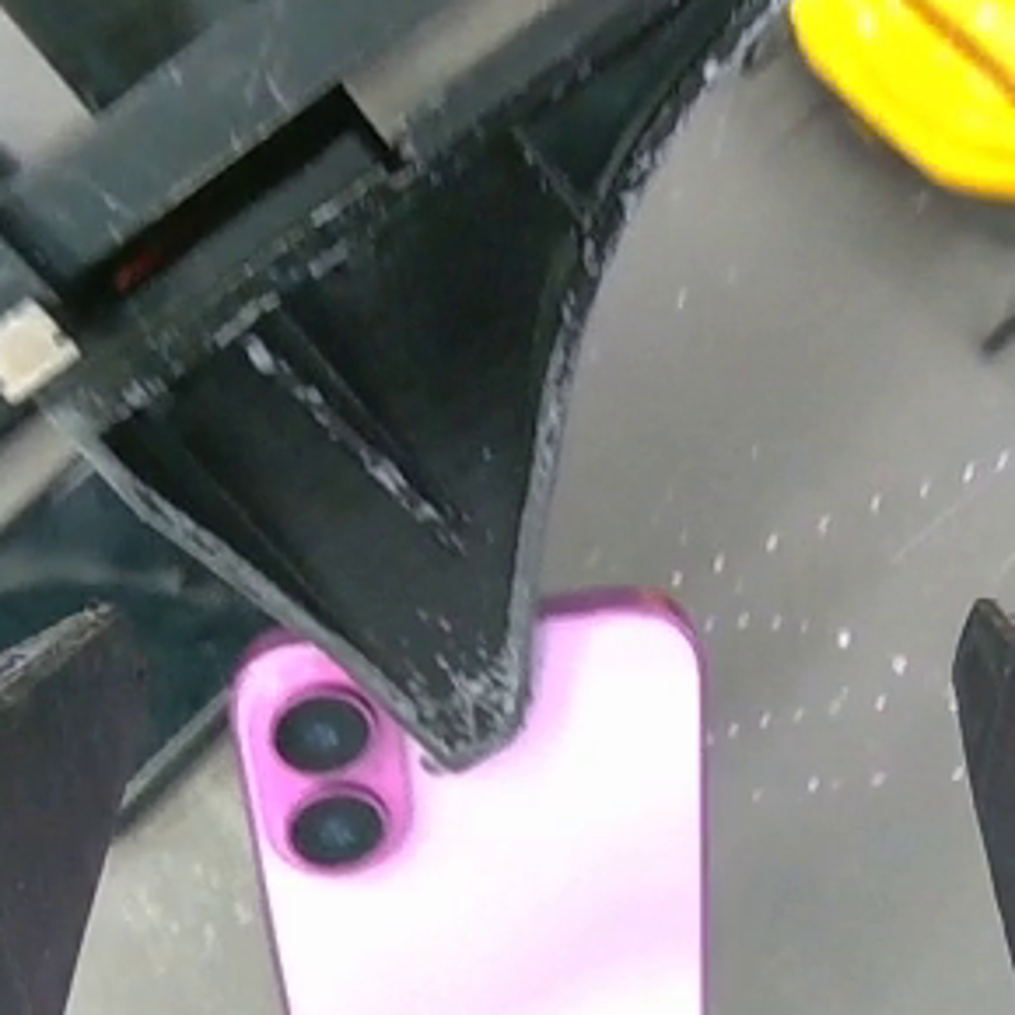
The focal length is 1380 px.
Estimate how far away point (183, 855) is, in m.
0.329
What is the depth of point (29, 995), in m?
0.117
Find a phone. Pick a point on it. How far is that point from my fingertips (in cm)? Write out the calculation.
Where the fingertips would meet: pixel (549, 643), depth ≈ 14.9 cm
Phone: pixel (488, 925), depth ≈ 21.9 cm
Ahead = object depth − fingertip depth = 21.9 − 14.9 = 7.0 cm
Right of the fingertips ≈ -1.2 cm
Down from the fingertips ≈ 5.5 cm
Straight-line distance = √(ahead² + right² + down²) = √(7.0² + (-1.2)² + 5.5²) = 9.0 cm
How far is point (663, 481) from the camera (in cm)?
36.4
